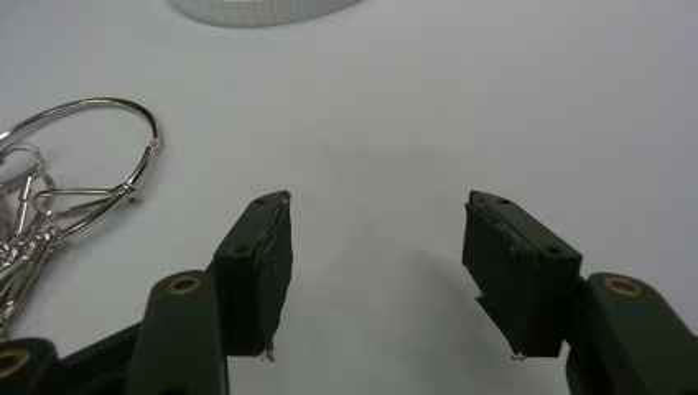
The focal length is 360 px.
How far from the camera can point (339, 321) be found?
11.4 centimetres

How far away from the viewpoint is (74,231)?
0.436 feet

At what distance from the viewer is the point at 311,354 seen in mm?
109

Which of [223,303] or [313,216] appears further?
[313,216]

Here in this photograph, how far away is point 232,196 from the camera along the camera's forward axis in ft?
0.477

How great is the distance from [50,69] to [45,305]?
6.08 inches

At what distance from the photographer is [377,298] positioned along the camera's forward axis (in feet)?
0.385

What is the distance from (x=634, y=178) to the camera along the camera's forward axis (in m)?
0.136

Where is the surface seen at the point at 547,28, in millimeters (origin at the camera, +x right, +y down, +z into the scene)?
(108, -92, 193)

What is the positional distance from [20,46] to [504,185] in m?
0.293

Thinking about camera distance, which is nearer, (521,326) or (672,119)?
(521,326)

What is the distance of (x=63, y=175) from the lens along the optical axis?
158mm

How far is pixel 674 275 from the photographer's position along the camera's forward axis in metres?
0.114

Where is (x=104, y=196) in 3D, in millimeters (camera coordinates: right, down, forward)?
(-103, 0, 151)

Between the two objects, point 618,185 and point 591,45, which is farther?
point 591,45

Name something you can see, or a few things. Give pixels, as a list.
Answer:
- ring (83,165)

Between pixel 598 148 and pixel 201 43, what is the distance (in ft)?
0.695

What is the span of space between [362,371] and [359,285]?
26 mm
